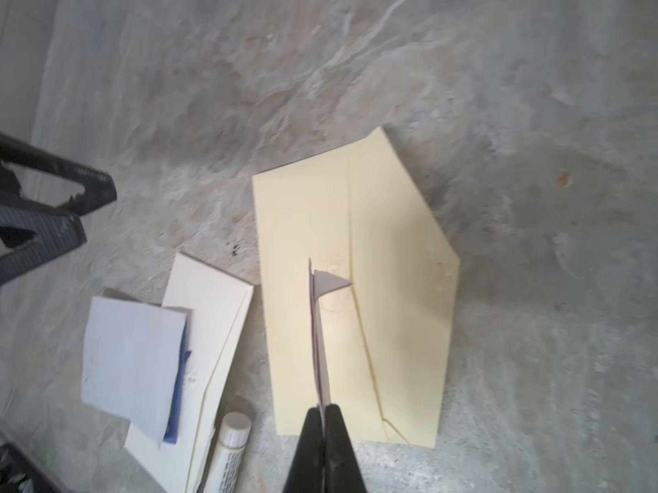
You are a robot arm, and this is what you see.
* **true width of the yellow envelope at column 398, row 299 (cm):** 16
